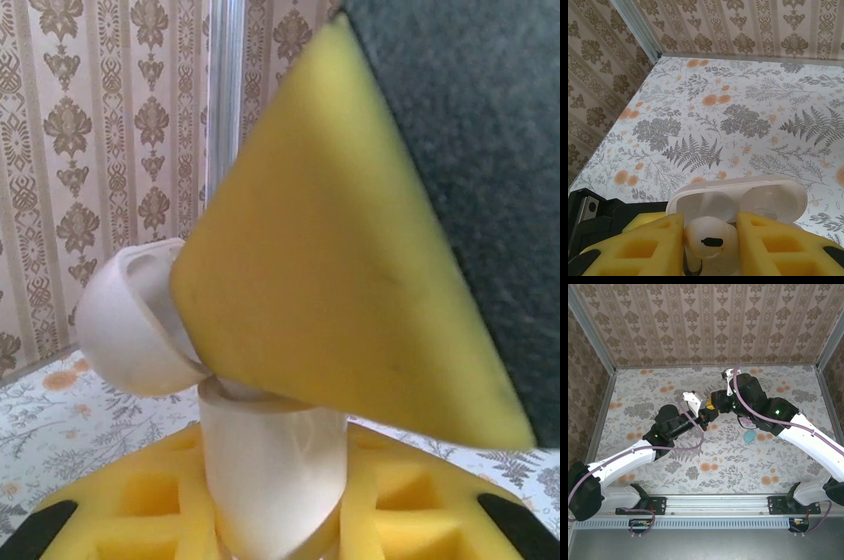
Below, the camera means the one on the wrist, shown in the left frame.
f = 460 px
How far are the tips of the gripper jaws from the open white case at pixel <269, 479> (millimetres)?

35 millimetres

